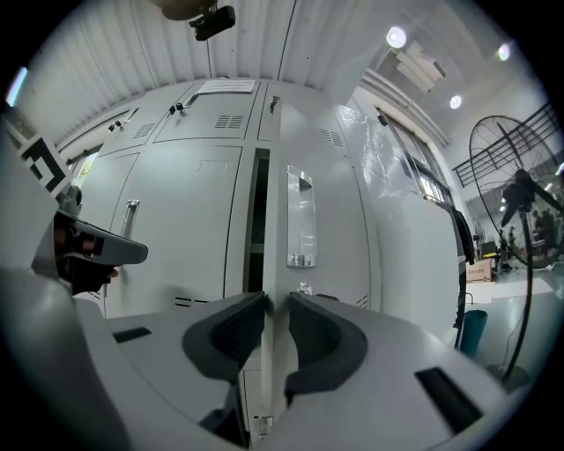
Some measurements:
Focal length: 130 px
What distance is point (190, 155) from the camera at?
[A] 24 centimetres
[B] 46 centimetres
A
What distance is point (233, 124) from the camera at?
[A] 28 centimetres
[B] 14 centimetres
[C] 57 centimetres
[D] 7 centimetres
A
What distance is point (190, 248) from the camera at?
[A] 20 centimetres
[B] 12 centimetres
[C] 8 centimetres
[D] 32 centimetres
A
